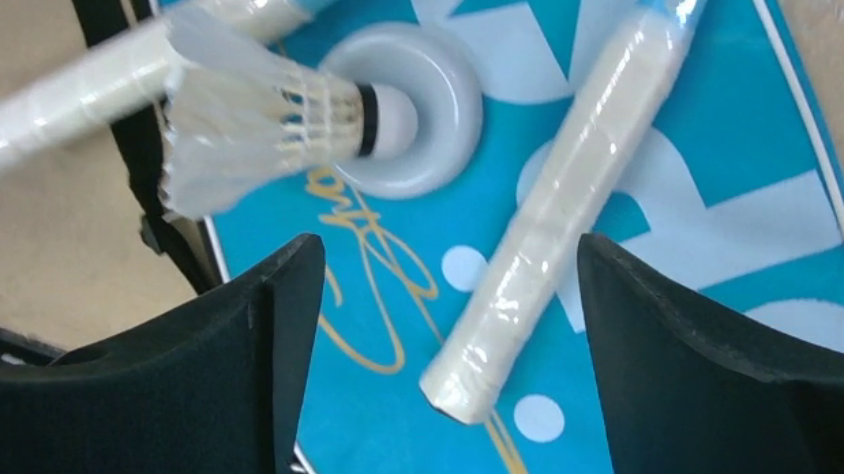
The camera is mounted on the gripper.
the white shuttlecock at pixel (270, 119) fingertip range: 7 cm
